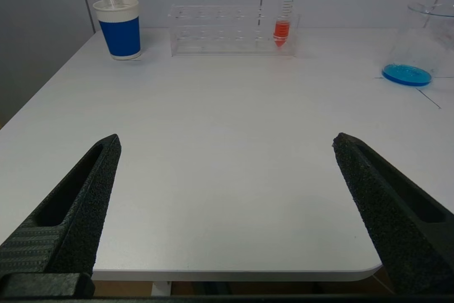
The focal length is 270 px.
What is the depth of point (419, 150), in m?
0.311
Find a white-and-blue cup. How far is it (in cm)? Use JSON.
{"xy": [118, 16], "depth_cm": 45.8}
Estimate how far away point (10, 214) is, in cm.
24.9
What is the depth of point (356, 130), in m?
0.340
